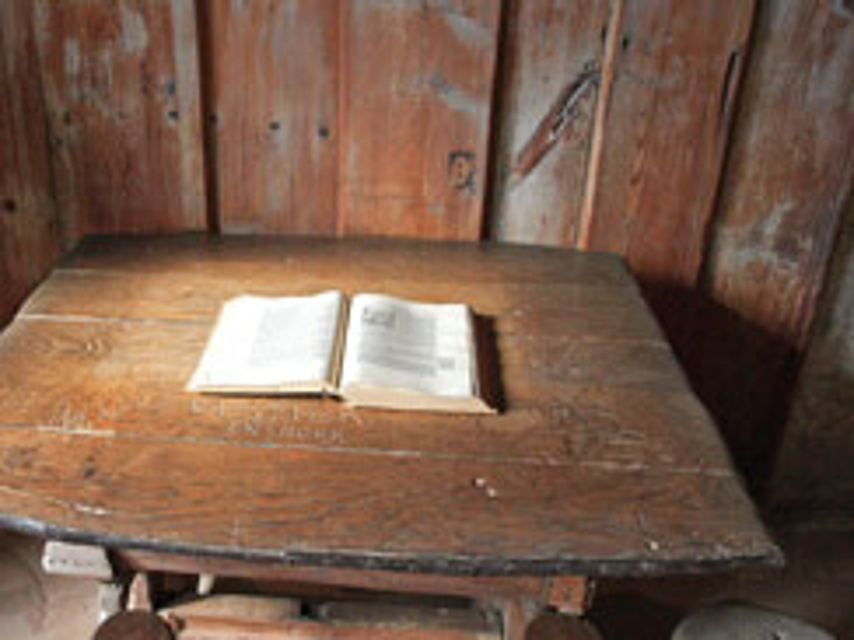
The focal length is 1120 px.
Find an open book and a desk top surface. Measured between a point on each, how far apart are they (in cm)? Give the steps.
Open book: at (344, 351), depth ≈ 145.7 cm
Desk top surface: at (334, 459), depth ≈ 129.7 cm
Gap across the image ≈ 12.7 cm
Depth gap = 145.7 − 129.7 = 16.0 cm
Straight-line distance = √(gap across the image² + depth gap²) = √(12.7² + 16.0²) = 20.4 cm
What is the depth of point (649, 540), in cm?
119.5
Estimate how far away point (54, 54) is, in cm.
180.0
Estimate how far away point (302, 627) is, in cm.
166.4
